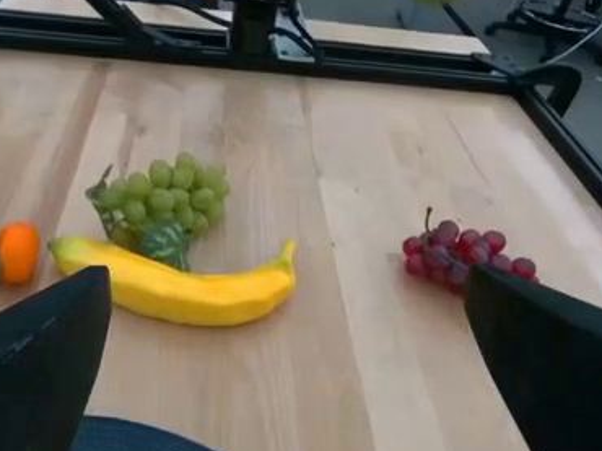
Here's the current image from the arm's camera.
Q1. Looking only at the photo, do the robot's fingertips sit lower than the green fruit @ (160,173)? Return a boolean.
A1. True.

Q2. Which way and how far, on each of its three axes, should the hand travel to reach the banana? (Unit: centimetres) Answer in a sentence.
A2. The three-part move needed to put the fingertips on the banana is 4.4cm to the left, 14.0cm down and 22.0cm forward.

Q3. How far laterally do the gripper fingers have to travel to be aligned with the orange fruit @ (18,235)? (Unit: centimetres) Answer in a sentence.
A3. Relative to the jaws, the side-to-side position of the orange fruit @ (18,235) is 16.8cm to the left.

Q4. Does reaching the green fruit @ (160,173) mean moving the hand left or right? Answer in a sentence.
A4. With respect to the fingers, the green fruit @ (160,173) is located on the left.

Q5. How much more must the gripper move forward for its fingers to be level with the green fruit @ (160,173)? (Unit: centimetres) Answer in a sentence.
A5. Looking down the gripper's axis, the fingertips are behind the green fruit @ (160,173) by 30.0cm.

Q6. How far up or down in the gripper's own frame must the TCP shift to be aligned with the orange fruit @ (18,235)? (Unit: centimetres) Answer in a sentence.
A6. For the arm to point straight at the orange fruit @ (18,235), its up/down shift in gripper coordinates is 10.4cm down.

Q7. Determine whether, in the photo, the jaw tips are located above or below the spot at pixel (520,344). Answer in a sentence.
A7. The jaw tips appear above the spot at pixel (520,344) in the photo.

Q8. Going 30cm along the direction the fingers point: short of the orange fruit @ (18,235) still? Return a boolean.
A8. false

